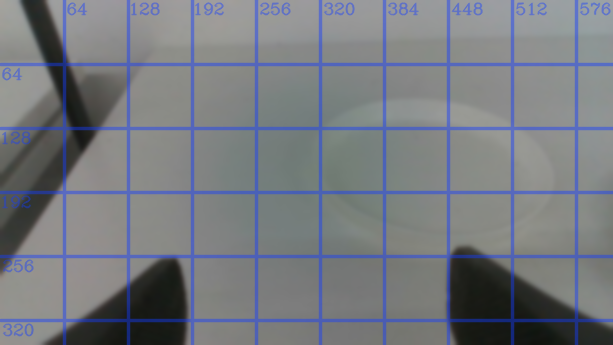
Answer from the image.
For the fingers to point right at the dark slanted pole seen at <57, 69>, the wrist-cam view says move up.
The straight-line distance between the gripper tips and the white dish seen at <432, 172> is twenty-seven centimetres.
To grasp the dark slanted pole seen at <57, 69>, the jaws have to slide left.
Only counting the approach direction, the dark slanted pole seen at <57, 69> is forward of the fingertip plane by twenty-nine centimetres.
